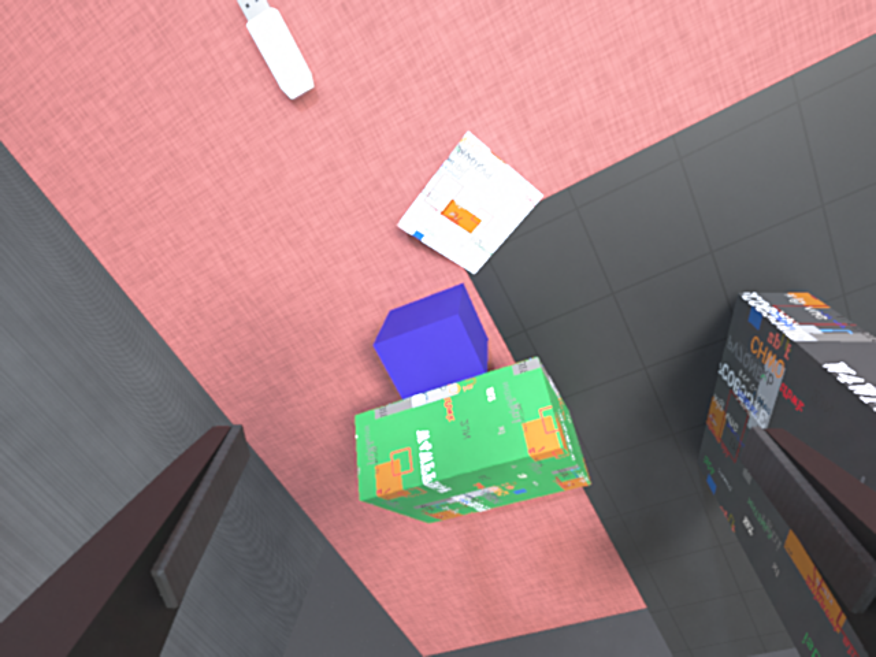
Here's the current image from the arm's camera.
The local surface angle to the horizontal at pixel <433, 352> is 0°.
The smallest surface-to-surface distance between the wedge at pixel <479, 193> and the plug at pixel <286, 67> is 73mm.
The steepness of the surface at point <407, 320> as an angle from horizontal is 90°.
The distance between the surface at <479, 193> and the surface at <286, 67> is 111mm.
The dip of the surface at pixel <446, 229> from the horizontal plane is 19°.
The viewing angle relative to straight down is 27°.
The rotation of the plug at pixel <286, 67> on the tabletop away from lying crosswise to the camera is 64°.
